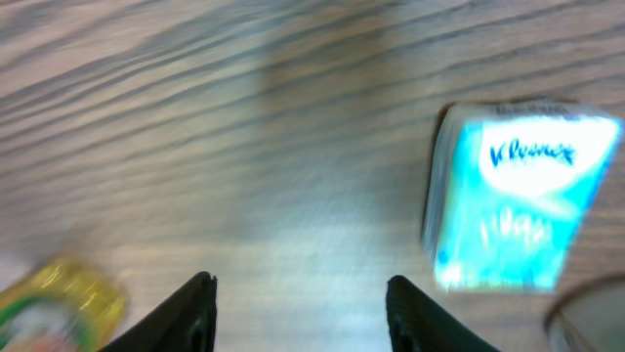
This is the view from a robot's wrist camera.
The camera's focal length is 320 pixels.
The z-distance from the camera to the point at (451, 58) is 11.7 cm.
As for the point at (253, 336) and the point at (320, 159), the farther away is the point at (253, 336).
Between the point at (320, 159) and the point at (253, 336), the distance is 13.2 cm.
The z-distance from the camera to the point at (546, 65) is 11.6 cm.
The estimated distance from the point at (546, 65) to the point at (399, 333) is 10.9 cm.
From where the picture was taken, the point at (399, 333) is about 8.2 cm away.
